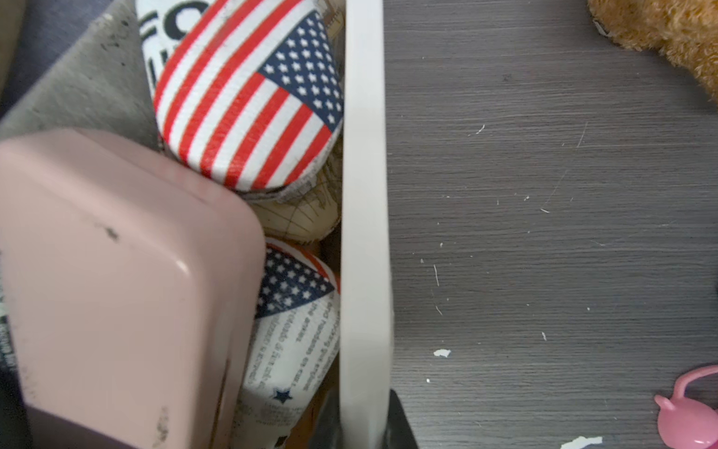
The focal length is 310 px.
How far is the pink case at (120, 281) from where the picture was taken?
A) 4 cm B) 8 cm C) 26 cm D) 14 cm
B

Could you check if the surface at (43, 243) is closer to the camera than 15 cm?
A) Yes B) No
A

What's the depth of the surface at (644, 153) in this frame?
A) 15 cm B) 27 cm
B

Estimate the distance between the camera and the surface at (171, 106).
A) 1 cm B) 5 cm C) 10 cm D) 3 cm
C

depth from camera for the surface at (517, 36)
A) 12 cm B) 49 cm C) 20 cm D) 31 cm
D

Estimate how far from the lens the surface at (675, 431) is.
A) 14 cm B) 22 cm
B

